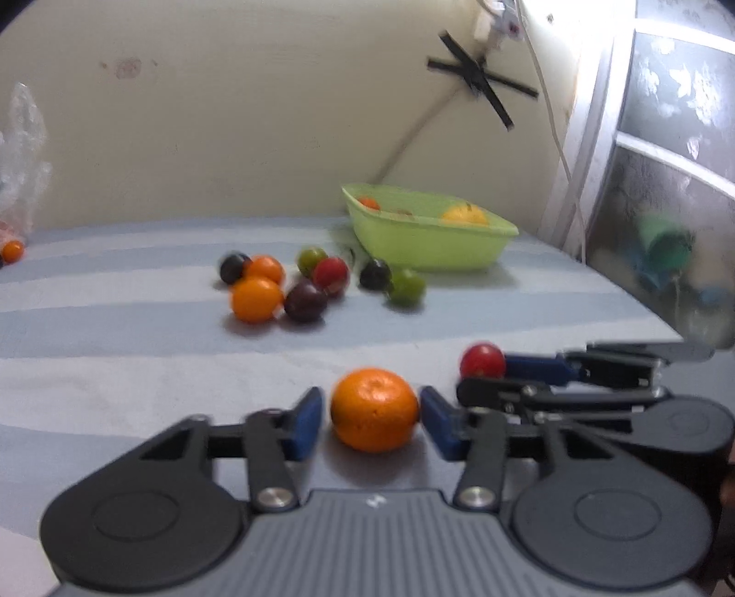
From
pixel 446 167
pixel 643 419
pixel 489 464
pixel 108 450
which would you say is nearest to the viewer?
pixel 489 464

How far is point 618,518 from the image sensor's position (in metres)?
0.044

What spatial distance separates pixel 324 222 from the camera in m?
0.433

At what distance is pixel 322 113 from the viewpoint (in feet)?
1.279

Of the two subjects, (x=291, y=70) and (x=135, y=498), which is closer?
(x=135, y=498)

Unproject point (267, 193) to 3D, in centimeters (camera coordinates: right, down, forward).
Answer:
(-14.6, -16.6, 42.6)

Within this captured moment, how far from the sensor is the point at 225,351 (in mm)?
186

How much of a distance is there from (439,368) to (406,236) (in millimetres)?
134

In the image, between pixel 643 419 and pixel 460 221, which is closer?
pixel 643 419

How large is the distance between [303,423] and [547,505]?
3.13 inches

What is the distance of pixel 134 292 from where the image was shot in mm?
218

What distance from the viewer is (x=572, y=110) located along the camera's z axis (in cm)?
49.6

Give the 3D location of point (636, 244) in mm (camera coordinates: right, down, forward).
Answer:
(482, -132, 487)

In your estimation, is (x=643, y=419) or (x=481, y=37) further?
(x=481, y=37)

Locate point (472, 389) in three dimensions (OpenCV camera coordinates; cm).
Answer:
(5.1, 3.8, 17.1)

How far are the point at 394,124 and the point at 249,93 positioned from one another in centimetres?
20.6

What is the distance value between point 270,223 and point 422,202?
0.661 feet

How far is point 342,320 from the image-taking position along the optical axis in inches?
9.14

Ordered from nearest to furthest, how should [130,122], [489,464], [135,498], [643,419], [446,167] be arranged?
[135,498] < [489,464] < [643,419] < [130,122] < [446,167]

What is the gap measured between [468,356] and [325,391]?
3.18 inches

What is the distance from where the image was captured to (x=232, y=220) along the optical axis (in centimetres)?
39.5

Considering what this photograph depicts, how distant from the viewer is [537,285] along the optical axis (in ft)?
1.158

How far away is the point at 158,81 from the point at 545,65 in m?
0.613
